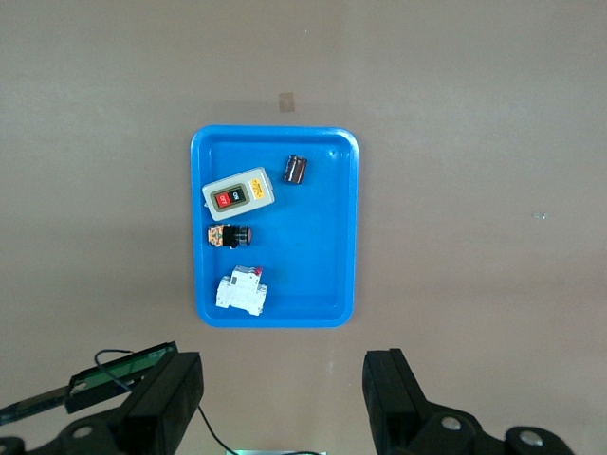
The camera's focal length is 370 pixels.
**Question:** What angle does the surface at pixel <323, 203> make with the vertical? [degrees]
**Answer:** 90 deg

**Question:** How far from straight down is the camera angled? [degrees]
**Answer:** 10 deg

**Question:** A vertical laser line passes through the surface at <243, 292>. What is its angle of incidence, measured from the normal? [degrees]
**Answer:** 8 deg

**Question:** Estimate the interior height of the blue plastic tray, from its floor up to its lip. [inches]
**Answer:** 1.2 inches

